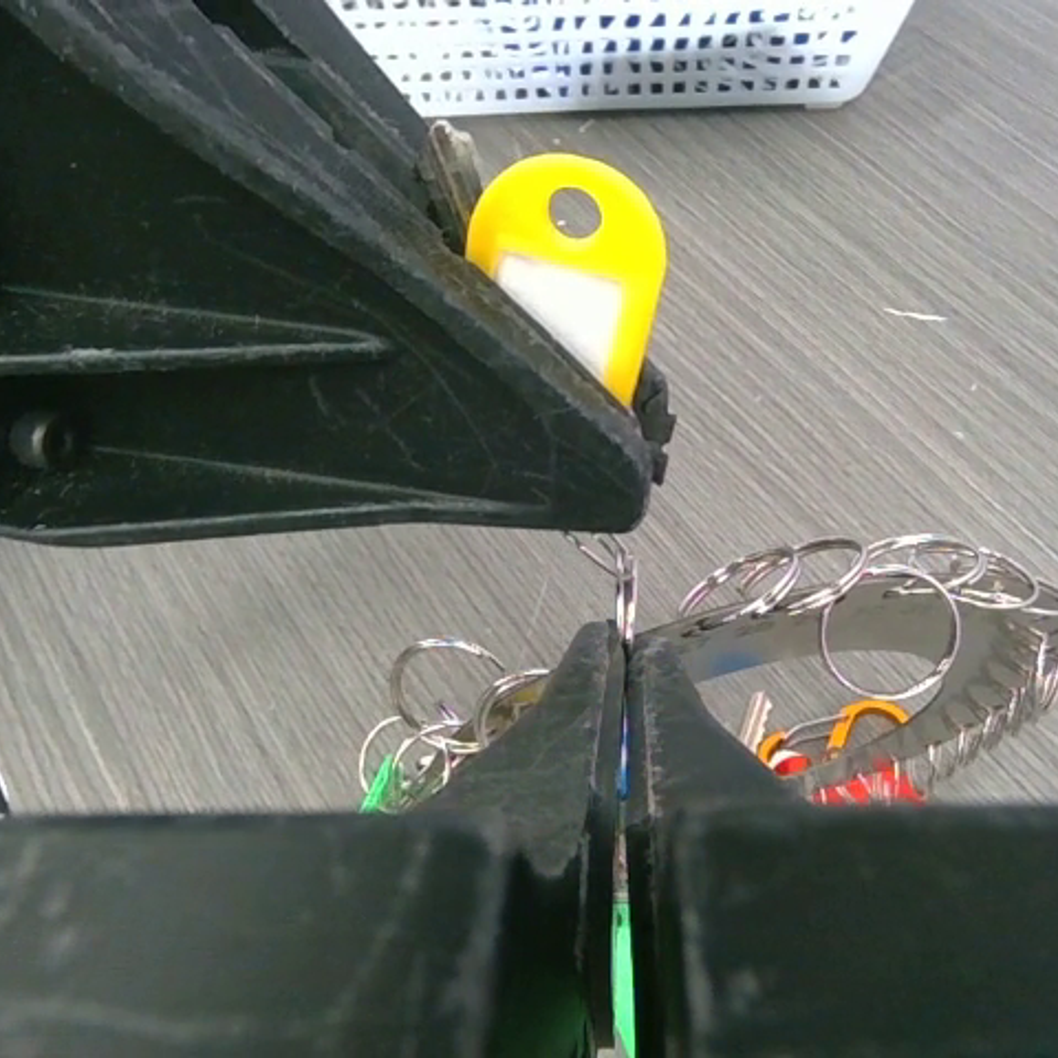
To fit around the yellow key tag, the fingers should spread 2 centimetres.
